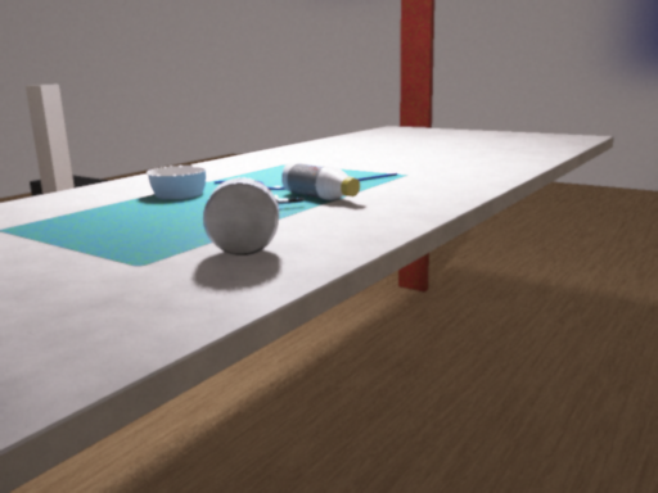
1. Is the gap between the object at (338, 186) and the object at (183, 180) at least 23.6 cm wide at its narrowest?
No.
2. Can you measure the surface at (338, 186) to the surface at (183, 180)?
Around 25.5 cm.
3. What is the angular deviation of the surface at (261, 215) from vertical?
Around 0 deg.
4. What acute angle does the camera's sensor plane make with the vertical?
Around 17 deg.
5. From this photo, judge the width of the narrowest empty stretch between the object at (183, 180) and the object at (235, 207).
Around 29.3 cm.
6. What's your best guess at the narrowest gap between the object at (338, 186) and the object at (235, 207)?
Around 22.0 cm.
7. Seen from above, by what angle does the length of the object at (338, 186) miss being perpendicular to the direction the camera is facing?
Around 46 deg.
